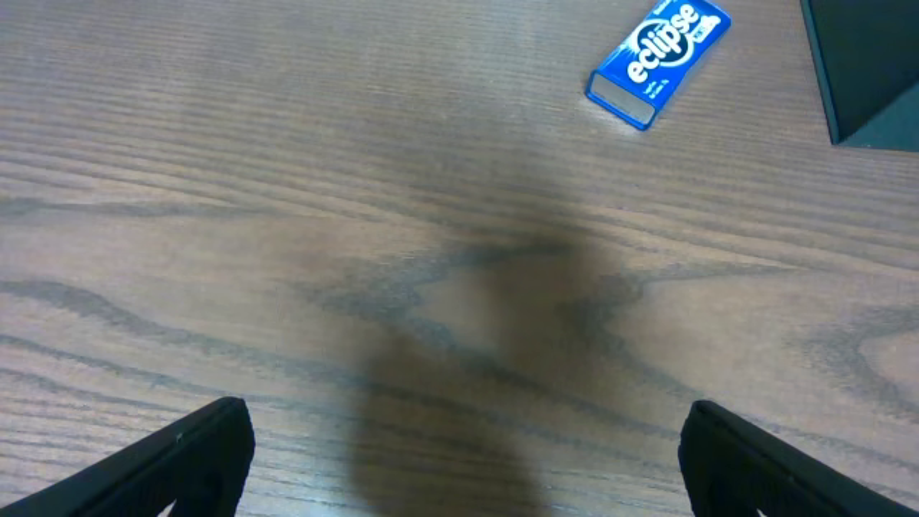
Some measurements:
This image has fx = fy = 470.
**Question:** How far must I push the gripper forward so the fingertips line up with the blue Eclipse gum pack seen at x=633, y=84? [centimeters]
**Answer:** Approx. 17.0 centimeters

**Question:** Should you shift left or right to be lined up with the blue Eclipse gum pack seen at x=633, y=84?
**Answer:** Right

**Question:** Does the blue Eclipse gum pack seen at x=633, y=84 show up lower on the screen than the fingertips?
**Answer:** No

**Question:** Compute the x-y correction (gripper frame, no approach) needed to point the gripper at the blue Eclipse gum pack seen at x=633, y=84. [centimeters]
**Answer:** Right by 8.3 centimeters / up by 5.0 centimeters

